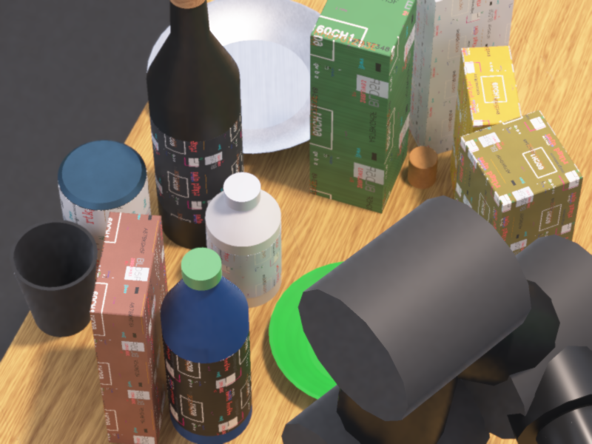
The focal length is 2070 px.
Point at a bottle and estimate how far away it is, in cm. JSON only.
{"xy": [247, 237], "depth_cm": 168.7}
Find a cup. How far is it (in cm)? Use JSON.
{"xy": [56, 266], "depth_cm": 174.7}
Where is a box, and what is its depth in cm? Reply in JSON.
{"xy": [360, 99], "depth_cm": 170.7}
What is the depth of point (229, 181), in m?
1.68
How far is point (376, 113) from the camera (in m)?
1.71
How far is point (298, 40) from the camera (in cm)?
193.2
